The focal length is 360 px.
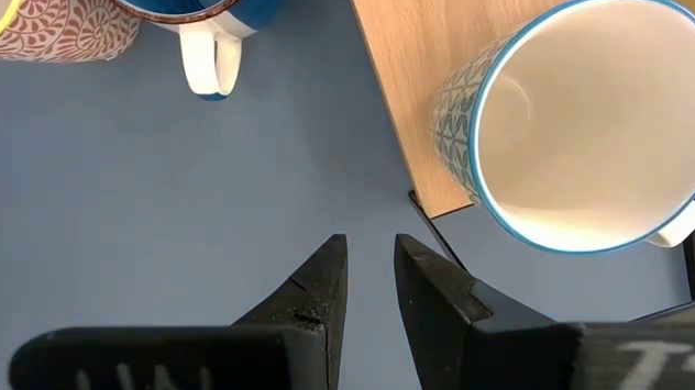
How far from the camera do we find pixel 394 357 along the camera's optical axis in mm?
314

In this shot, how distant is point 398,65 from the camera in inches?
8.53

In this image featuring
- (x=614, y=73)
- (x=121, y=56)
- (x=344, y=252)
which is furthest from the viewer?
(x=121, y=56)

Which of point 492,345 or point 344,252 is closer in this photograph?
point 492,345

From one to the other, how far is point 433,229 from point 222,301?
0.186 m

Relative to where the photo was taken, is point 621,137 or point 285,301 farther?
point 621,137

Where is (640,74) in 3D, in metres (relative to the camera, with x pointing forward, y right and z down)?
(0.133, 0.110, -0.046)

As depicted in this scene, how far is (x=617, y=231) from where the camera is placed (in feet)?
0.417

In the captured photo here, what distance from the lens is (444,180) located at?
0.762 ft

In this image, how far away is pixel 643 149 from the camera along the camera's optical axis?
136 mm

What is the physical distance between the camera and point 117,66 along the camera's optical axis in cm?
26.3

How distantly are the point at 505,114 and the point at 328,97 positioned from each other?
0.409ft

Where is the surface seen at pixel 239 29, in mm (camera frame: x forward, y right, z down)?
(190, -58, -89)

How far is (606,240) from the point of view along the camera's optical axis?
126 millimetres

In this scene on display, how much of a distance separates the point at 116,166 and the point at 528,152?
0.968 feet

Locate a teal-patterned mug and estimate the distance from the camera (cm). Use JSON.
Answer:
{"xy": [576, 127], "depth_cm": 17.5}

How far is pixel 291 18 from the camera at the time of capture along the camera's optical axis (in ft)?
0.851

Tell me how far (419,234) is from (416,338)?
0.211 meters
